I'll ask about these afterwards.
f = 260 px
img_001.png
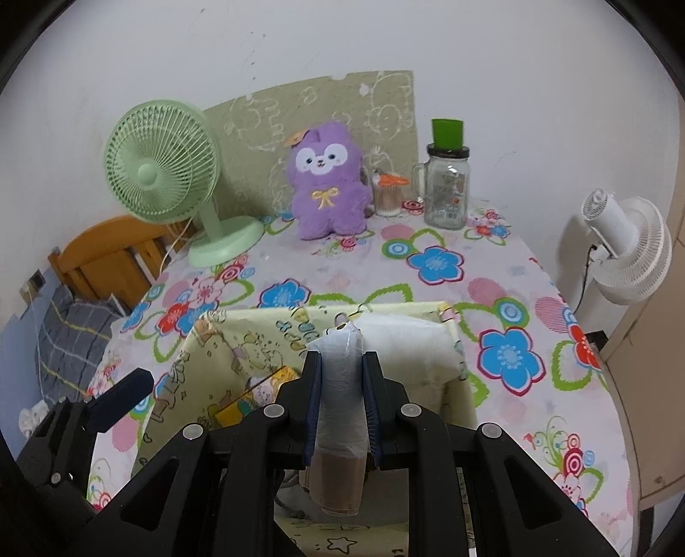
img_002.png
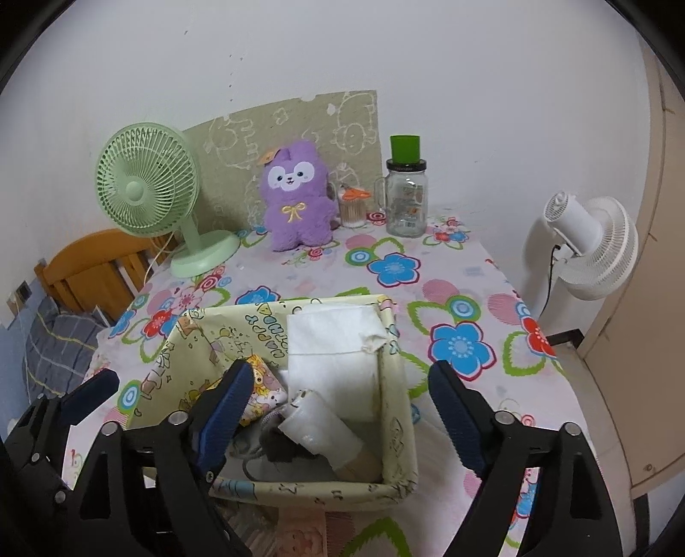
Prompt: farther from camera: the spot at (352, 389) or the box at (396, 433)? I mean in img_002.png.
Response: The spot at (352, 389).

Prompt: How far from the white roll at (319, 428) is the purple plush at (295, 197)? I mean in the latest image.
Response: 407 millimeters.

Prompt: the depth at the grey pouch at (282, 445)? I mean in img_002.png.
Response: 166 millimeters.

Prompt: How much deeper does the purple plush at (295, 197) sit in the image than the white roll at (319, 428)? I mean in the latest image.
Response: 297 millimeters.

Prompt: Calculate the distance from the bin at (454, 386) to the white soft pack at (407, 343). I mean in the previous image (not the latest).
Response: 38 millimeters.

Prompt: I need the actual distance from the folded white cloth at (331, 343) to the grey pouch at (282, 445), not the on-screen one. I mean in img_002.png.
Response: 86 millimeters.

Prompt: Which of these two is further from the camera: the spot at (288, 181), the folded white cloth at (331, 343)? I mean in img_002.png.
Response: The spot at (288, 181).

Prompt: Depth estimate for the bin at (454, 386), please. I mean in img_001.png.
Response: 133 millimeters.

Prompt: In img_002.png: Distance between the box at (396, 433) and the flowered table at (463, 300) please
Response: 259 millimeters.

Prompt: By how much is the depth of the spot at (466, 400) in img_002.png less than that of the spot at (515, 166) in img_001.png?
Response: 376 millimeters.

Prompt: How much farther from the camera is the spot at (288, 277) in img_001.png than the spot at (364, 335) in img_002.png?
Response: 210 millimeters.

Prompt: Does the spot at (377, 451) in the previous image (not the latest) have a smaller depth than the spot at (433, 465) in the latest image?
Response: Yes.

